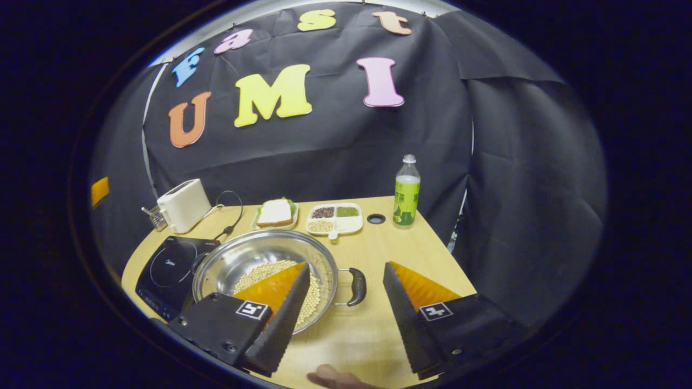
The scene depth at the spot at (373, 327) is 19.9 centimetres.
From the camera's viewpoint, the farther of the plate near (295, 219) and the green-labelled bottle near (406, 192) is the plate.
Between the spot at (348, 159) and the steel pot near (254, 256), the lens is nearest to the steel pot near (254, 256).
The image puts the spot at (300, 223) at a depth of 51.3 centimetres.
